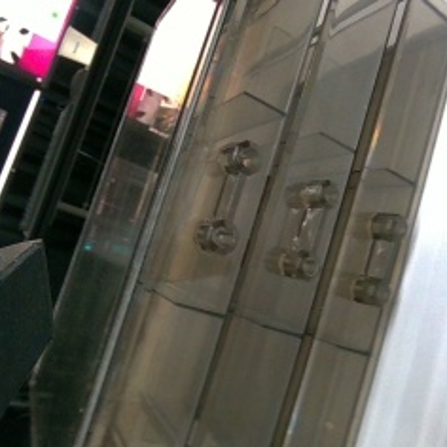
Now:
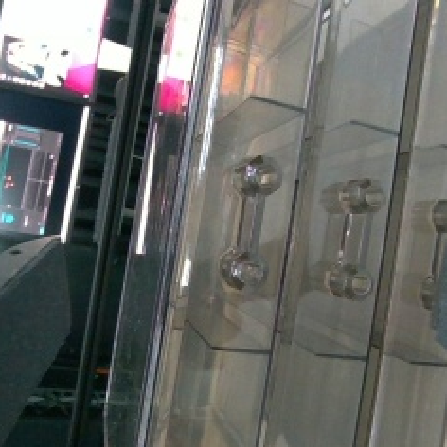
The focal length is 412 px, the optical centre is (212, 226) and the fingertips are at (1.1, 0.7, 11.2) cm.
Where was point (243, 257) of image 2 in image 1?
[220, 224]
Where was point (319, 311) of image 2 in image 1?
[269, 289]
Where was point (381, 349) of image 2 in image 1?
[314, 334]
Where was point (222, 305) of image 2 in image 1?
[190, 269]
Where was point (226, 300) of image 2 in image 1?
[195, 264]
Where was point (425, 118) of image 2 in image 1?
[376, 146]
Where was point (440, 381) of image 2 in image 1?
[356, 366]
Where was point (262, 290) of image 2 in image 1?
[229, 257]
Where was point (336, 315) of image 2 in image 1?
[284, 293]
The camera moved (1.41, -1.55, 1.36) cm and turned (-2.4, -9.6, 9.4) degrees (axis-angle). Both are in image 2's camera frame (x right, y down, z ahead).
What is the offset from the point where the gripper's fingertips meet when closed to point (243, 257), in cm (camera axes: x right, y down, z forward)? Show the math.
Match in image 1: (220, 224)
Lens distortion: small
With the camera's turn undone = (220, 224) rotated by (2.4, 9.6, -9.4) degrees = (288, 200)
Parallax in y = 200 − 257 = -57 px
Pixels from centre = 200 − 226 = -26 px
Depth = (focal length × move down − pixels from centre × move ahead) ÷ parallax = (412 × (-1.55) − (-26) × 1.36) ÷ (-57) = (-638.6 − (-35.36)) ÷ (-57) = -603.24 ÷ (-57) = 10.6 cm
Right of the camera = (x − centre x) × depth ÷ focal length = (243 − 212) × 10.6 ÷ 412 = 0.8 cm
Down from the camera = (y − centre y) × depth ÷ focal length = (257 − 226) × 10.6 ÷ 412 = 0.8 cm
From the fingertips = (right, down, depth) − fingertips = (0.8, 0.8, 10.6) − (1.1, 0.7, 11.2) = (-0.3, 0.1, -0.6) cm
Between the fingers? yes
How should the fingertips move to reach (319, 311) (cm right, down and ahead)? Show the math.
Match in image 1: (269, 289)
Lens distortion: small
With the camera's turn undone = (269, 289) rotated by (2.4, 9.6, -9.4) degrees = (350, 257)
Parallax in y = 257 − 311 = -54 px
Pixels from centre = 257 − 226 = 31 px
Depth = (focal length × move down − pixels from centre × move ahead) ÷ parallax = (412 × (-1.55) − 31 × 1.36) ÷ (-54) = (-638.6 − 42.16) ÷ (-54) = -680.76 ÷ (-54) = 12.6 cm
Right of the camera = (x − centre x) × depth ÷ focal length = (319 − 212) × 12.6 ÷ 412 = 3.3 cm
Down from the camera = (y − centre y) × depth ÷ focal length = (311 − 226) × 12.6 ÷ 412 = 2.6 cm
From the fingertips = (right, down, depth) − fingertips = (3.3, 2.6, 12.6) − (1.1, 0.7, 11.2) = (2.2, 1.9, 1.4) cm
Between the fingers? no
